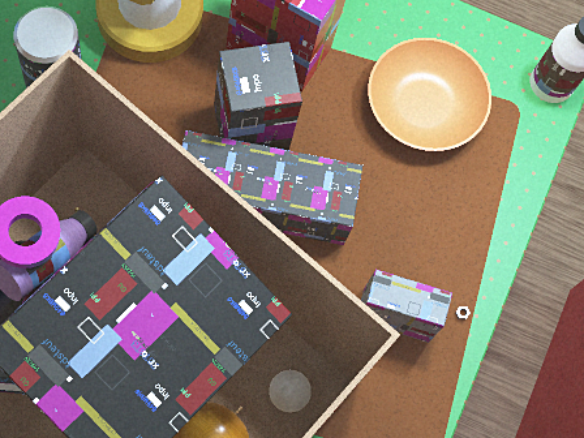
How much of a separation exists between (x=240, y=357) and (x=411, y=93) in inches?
18.01

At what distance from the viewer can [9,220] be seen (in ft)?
3.515

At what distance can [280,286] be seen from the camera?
3.707 ft

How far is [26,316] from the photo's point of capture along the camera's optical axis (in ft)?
3.106

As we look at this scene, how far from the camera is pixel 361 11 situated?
1357mm

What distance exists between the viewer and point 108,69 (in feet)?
4.258

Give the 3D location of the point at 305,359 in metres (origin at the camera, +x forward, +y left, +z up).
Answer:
(1.211, -0.014, -0.147)

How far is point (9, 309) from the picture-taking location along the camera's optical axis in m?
1.184

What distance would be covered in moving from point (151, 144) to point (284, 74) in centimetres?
17.2

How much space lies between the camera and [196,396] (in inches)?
38.66

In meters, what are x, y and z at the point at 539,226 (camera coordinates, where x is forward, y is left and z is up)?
(2.062, -0.435, -0.013)

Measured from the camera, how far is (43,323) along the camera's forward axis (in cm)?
95.0

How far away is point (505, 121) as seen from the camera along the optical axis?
1.329m

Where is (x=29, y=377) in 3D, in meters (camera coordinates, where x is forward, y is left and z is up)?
(0.943, 0.217, -0.131)
